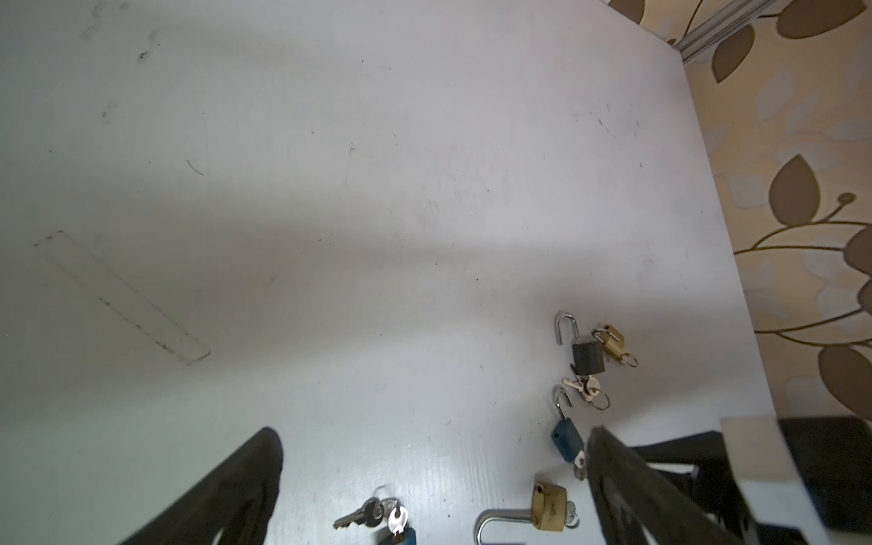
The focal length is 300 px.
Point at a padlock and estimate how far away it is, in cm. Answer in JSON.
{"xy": [549, 494], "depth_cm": 24.6}
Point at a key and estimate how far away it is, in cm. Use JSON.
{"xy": [368, 515], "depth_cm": 19.0}
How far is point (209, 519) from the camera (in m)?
0.066
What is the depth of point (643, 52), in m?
0.518
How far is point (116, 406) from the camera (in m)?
0.151
